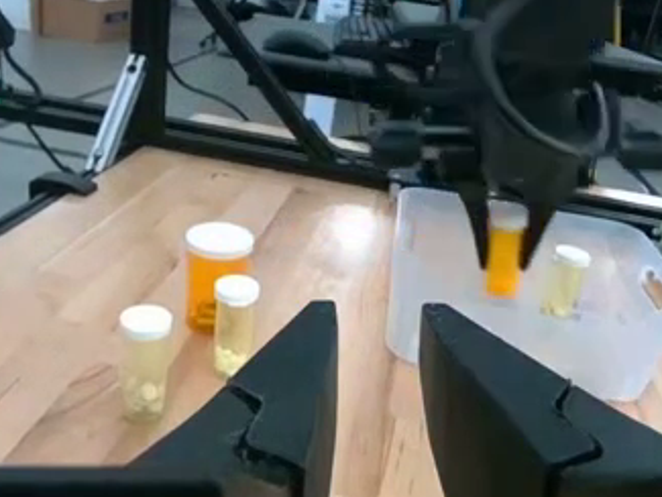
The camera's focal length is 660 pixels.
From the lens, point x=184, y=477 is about 36 millimeters away.
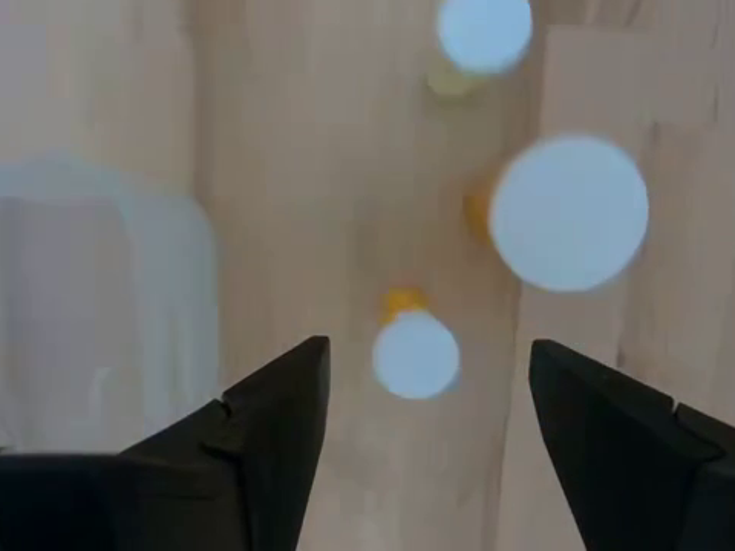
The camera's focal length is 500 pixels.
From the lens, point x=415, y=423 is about 227 millimeters away.
